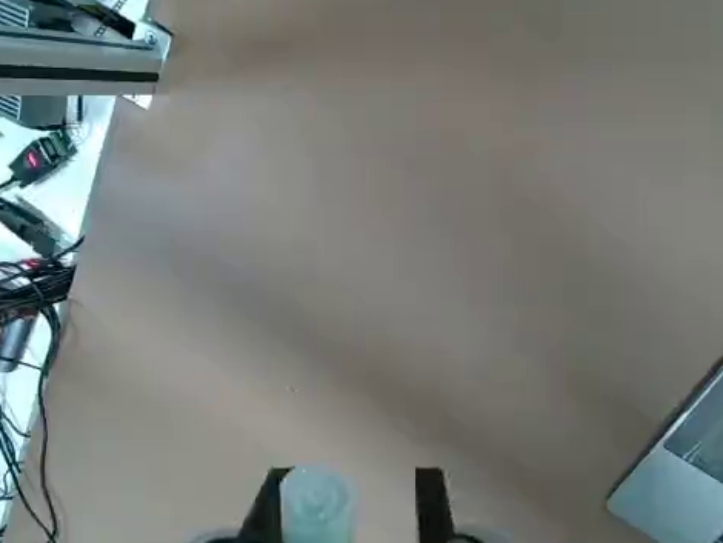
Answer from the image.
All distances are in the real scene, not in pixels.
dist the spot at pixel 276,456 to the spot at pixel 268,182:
308 millimeters
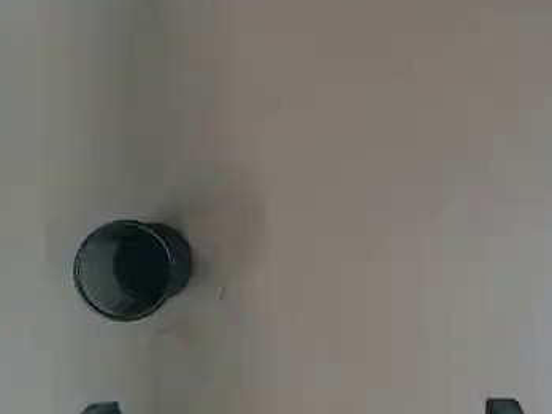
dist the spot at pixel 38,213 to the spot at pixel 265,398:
304 millimeters
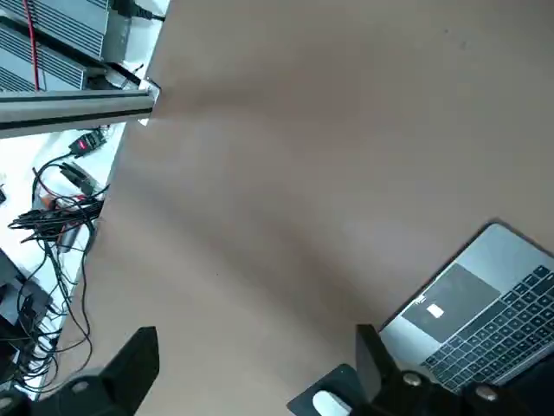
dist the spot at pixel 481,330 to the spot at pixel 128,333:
791 millimeters
